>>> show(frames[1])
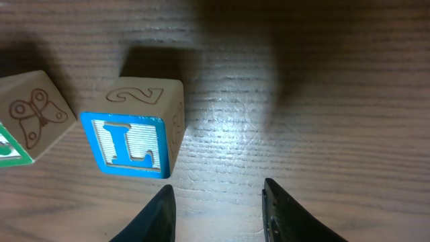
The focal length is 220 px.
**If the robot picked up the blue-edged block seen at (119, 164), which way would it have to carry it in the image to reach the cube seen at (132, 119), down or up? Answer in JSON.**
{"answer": "up"}

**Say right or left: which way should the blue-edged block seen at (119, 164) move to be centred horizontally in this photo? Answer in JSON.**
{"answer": "right"}

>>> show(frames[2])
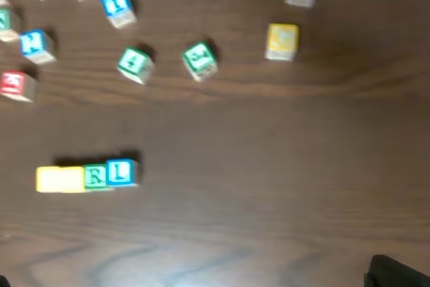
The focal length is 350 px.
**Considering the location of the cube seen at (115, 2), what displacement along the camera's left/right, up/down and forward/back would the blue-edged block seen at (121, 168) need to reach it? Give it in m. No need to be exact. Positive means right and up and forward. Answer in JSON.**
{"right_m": -0.01, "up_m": 0.21, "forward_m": 0.02}

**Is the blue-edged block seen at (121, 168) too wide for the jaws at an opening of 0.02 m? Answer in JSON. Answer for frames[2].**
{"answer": true}

